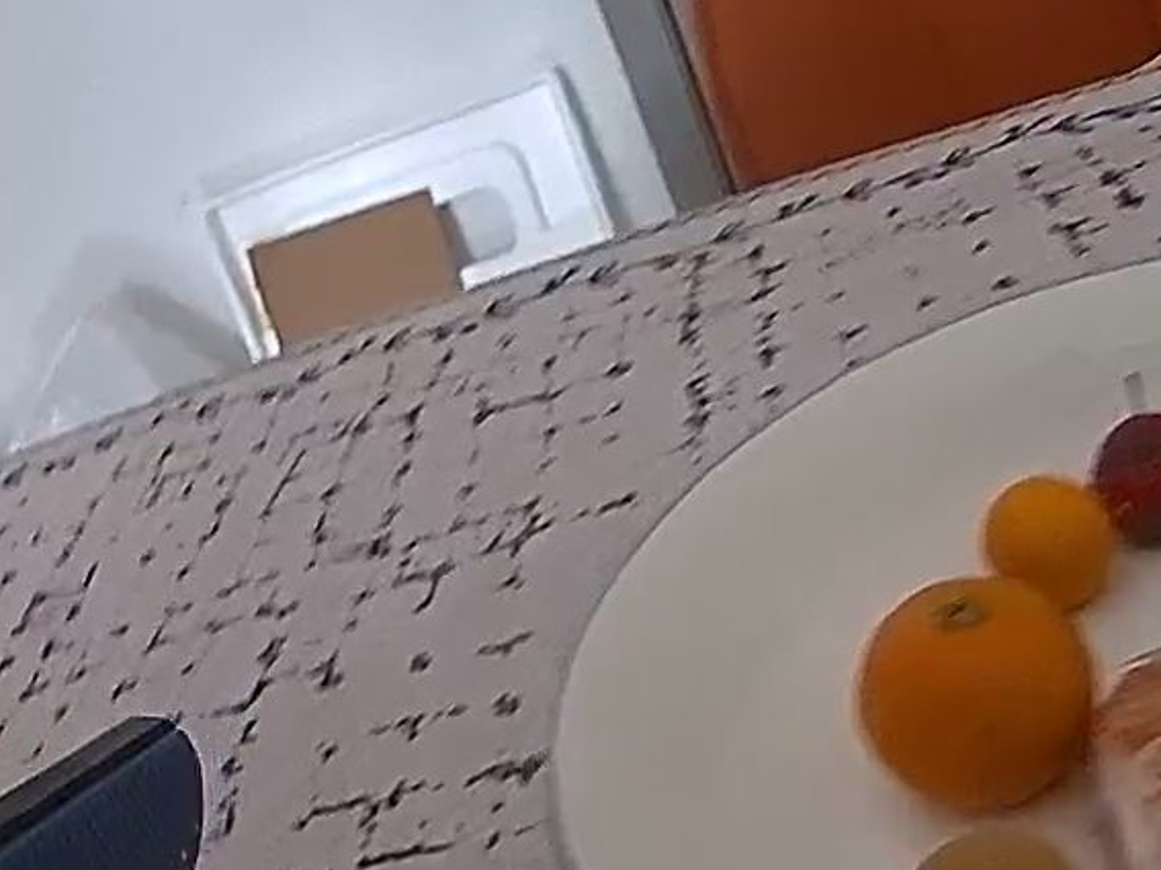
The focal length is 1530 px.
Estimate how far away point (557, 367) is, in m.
0.453
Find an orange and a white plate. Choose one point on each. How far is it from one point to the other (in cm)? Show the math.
Orange: pixel (971, 692), depth ≈ 22.3 cm
White plate: pixel (734, 830), depth ≈ 23.1 cm
Offset in the image plane ≈ 4.2 cm
Depth offset = 23.1 − 22.3 = 0.8 cm
Straight-line distance = √(offset in the image plane² + depth offset²) = √(4.2² + 0.8²) = 4.3 cm
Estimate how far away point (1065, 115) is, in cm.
50.1
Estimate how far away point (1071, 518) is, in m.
0.265
